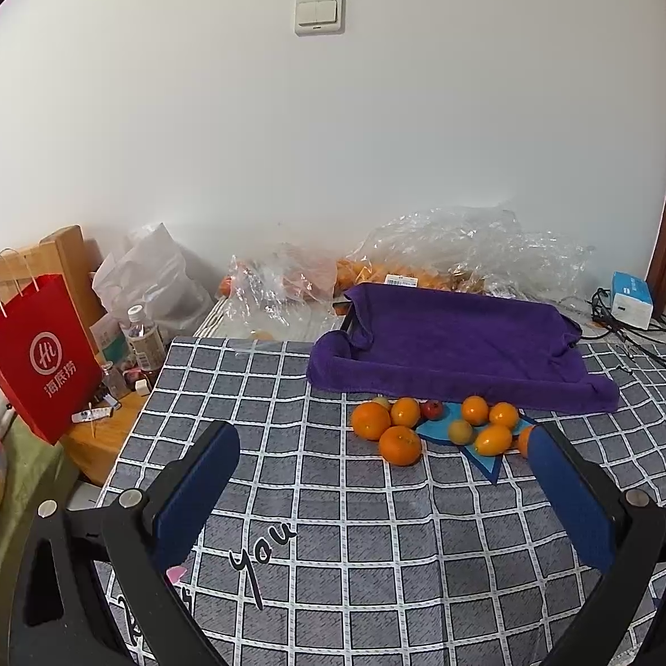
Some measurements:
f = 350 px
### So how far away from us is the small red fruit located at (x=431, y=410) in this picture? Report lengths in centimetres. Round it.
36 cm

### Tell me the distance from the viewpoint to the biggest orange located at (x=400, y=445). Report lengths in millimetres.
310 mm

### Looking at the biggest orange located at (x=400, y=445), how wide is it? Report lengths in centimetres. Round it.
4 cm

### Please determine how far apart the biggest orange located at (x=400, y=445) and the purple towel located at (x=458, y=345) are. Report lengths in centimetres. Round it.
21 cm

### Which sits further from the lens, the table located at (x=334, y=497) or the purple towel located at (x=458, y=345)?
the purple towel

